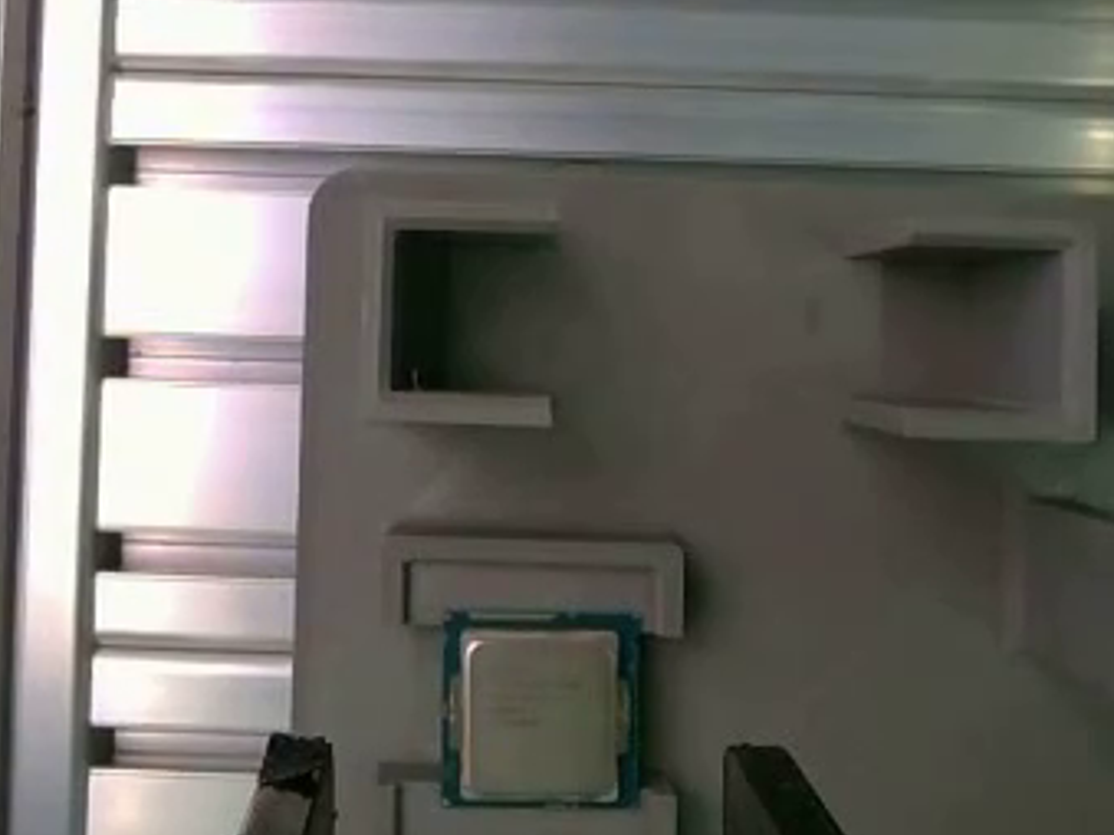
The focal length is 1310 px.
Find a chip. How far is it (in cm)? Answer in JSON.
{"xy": [540, 691], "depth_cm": 24.5}
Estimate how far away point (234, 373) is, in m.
0.272
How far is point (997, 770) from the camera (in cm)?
25.8
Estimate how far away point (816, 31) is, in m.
0.271
